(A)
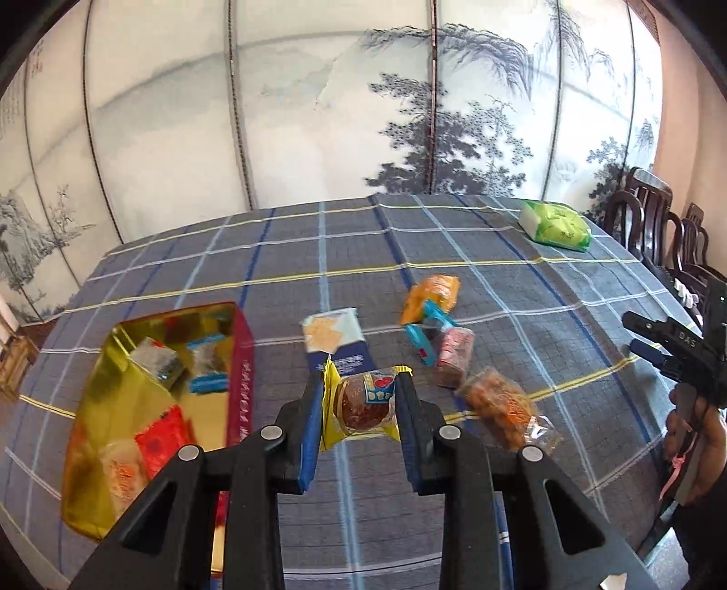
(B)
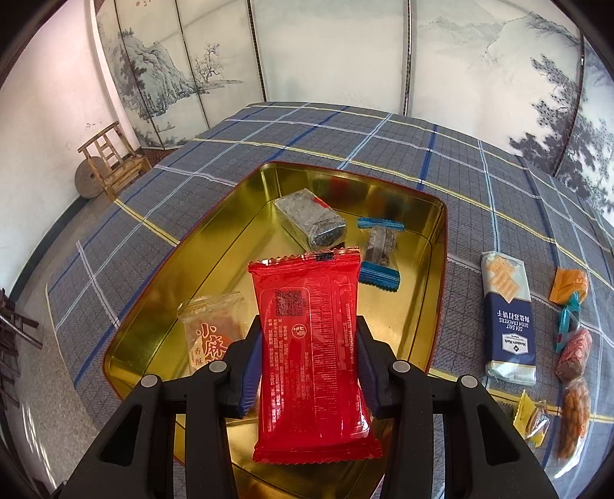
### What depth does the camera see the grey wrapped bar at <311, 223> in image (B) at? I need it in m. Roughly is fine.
About 0.19 m.

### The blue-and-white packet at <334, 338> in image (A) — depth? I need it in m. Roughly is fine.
About 0.26 m.

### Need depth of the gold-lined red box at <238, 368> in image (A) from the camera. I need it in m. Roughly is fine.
About 0.21 m.

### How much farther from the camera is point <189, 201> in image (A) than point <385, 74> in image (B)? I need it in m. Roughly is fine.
0.17 m.

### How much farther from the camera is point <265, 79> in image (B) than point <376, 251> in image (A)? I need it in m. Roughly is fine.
0.24 m.

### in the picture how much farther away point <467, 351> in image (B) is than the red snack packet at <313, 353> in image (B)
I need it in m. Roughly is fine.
About 0.04 m.

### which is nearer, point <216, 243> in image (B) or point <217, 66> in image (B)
Point <216, 243> in image (B).

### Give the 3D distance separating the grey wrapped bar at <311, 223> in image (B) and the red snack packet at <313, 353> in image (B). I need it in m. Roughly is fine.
About 0.12 m.

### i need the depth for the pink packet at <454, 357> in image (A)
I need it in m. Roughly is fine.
About 0.22 m.

